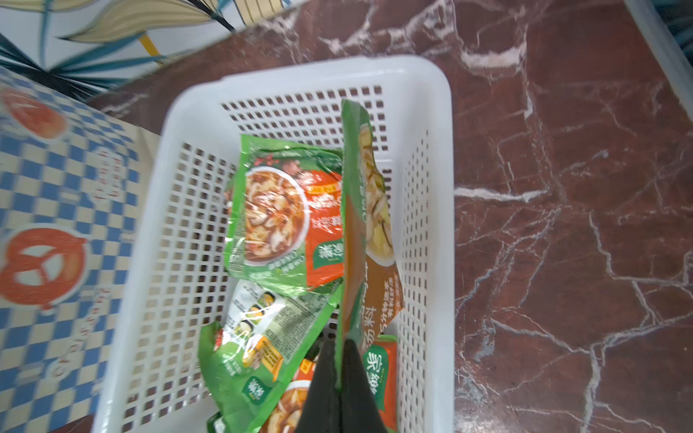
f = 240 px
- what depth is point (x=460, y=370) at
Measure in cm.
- 22.5 cm
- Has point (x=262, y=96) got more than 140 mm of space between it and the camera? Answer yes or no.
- yes
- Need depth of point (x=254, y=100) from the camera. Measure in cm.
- 23.6 cm
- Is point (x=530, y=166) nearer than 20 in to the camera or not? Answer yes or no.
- yes
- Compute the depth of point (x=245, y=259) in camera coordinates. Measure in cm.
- 25.8 cm
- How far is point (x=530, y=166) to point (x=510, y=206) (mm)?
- 44 mm
